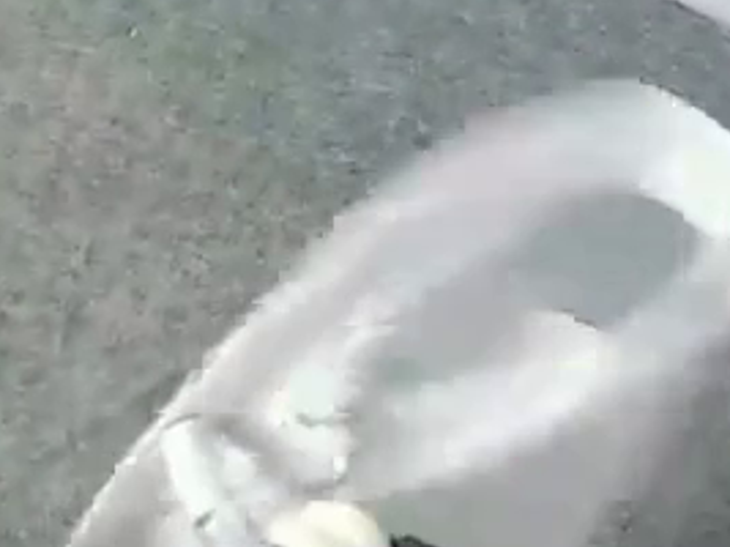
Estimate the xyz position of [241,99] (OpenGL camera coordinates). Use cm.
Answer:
(-5.4, 7.6, -54.8)

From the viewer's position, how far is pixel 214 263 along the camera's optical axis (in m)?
0.484

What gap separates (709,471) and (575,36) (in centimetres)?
24.3

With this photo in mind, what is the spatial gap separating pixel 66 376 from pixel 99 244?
64mm

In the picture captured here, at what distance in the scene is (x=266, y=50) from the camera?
0.571 meters

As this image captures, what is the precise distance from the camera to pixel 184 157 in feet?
1.714

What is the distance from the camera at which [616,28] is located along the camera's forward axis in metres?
0.594

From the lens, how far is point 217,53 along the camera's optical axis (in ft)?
1.865

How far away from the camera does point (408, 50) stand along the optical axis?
578 mm

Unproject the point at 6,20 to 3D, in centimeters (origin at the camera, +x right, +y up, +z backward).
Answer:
(-16.0, 11.3, -57.2)

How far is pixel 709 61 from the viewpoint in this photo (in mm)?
570

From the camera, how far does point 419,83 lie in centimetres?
56.3

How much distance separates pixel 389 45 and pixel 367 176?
0.087 m

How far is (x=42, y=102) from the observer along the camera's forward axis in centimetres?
53.9

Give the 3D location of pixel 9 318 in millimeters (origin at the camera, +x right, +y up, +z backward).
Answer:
(-129, -17, -460)
